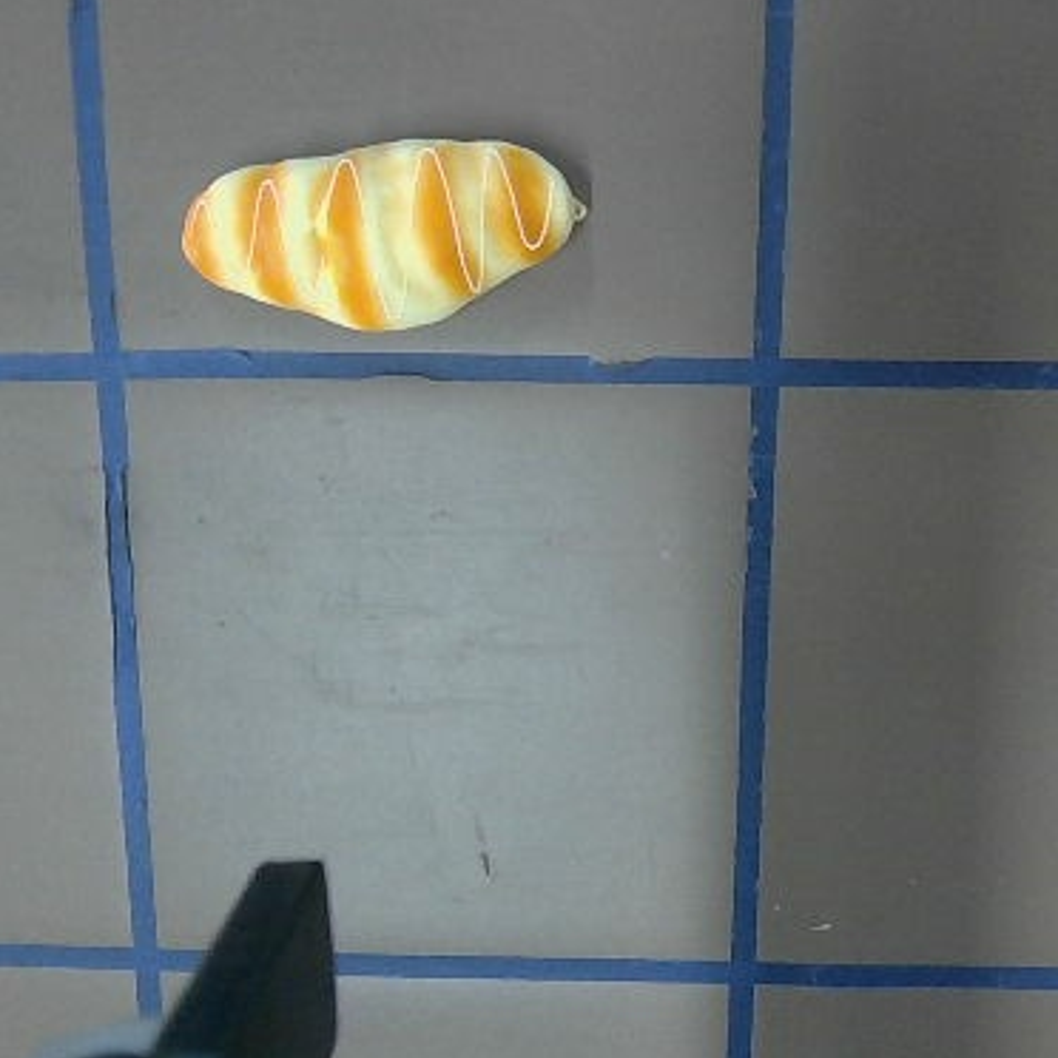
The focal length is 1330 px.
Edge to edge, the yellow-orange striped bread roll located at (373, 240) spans 0.060 meters.
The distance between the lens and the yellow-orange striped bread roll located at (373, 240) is 0.438 meters.
